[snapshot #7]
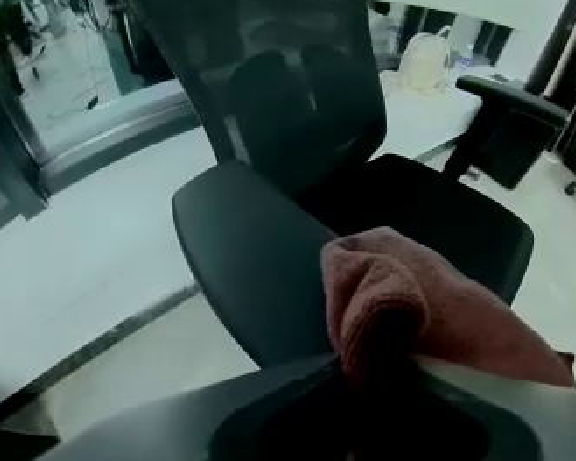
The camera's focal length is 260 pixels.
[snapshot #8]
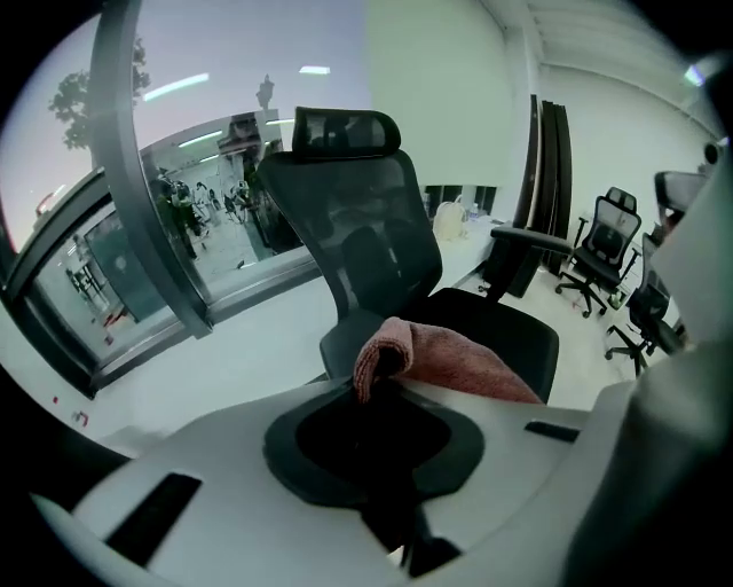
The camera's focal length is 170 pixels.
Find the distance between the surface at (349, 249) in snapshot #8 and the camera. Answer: Roughly 44.1 cm.
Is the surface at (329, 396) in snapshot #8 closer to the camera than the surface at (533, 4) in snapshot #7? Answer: Yes.
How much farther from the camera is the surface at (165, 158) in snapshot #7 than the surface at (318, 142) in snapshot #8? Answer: 38.9 cm.
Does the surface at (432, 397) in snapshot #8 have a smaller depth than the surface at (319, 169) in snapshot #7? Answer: Yes.
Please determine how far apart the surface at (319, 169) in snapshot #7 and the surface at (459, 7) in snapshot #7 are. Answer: Roughly 106.4 cm.
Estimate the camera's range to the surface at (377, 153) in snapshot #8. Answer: Roughly 47.3 cm.
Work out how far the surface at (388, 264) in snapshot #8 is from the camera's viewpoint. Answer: Roughly 51.3 cm.
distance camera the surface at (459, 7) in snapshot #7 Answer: Roughly 78.0 cm.
